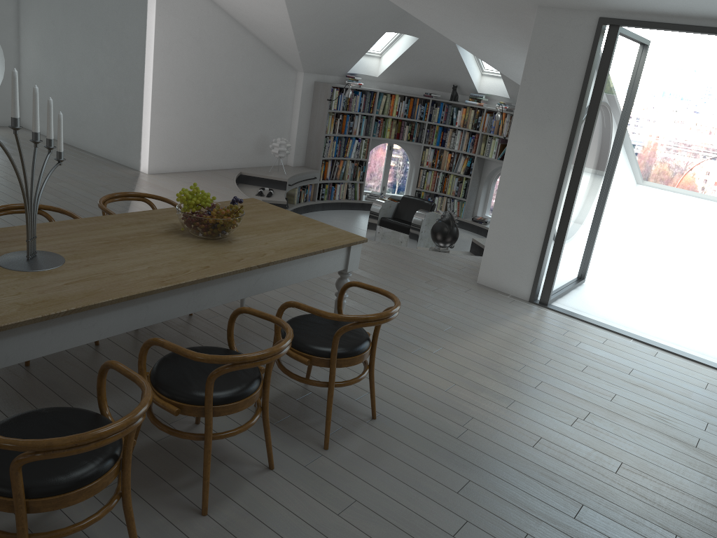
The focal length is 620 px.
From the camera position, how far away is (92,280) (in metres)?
2.59

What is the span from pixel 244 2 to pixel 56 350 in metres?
6.31

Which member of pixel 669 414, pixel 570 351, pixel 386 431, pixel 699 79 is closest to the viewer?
pixel 386 431

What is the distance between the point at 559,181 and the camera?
5.20 meters

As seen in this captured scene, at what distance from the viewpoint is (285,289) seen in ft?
16.2

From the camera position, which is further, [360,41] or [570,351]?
[360,41]

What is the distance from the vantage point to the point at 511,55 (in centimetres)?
619

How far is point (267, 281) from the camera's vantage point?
3.23 meters

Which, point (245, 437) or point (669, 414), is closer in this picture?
point (245, 437)

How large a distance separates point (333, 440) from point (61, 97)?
7.87 m

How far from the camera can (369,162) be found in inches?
1055

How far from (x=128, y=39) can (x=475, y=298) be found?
555cm

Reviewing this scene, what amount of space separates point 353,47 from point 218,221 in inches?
264

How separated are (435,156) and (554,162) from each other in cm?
546

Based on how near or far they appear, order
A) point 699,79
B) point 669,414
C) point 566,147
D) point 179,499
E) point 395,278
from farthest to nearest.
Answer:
1. point 699,79
2. point 395,278
3. point 566,147
4. point 669,414
5. point 179,499

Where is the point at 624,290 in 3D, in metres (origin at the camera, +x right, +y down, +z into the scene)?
(2.70, 0.41, 6.29)

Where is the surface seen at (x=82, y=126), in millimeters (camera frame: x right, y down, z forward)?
(-3895, -1751, 8774)

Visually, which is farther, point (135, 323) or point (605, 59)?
point (605, 59)

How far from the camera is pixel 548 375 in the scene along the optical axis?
4.18 m

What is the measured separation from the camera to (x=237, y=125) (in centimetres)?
900

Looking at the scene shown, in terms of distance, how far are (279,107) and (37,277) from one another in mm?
7389

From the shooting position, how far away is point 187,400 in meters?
2.45

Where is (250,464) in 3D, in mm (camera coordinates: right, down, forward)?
(-498, 986, 2855)
